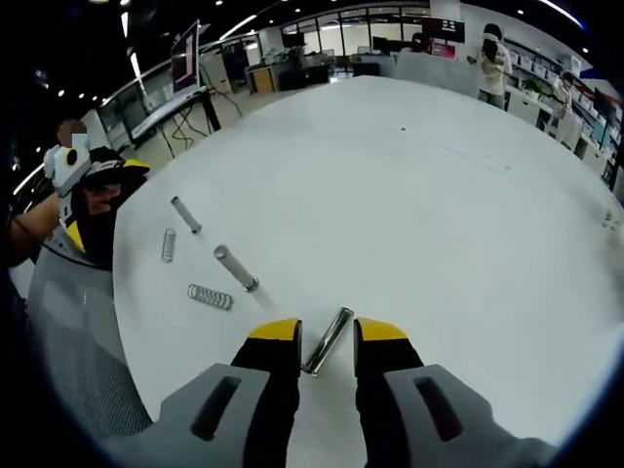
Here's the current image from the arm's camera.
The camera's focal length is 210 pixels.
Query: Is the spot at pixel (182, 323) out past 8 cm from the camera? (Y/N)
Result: Y
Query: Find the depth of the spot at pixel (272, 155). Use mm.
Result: 343 mm or so.
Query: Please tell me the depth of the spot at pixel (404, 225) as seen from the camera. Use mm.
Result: It's roughly 202 mm from the lens.
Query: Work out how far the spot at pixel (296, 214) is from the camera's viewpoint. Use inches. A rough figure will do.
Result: It's roughly 9 in from the lens.
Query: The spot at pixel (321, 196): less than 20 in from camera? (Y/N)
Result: Y
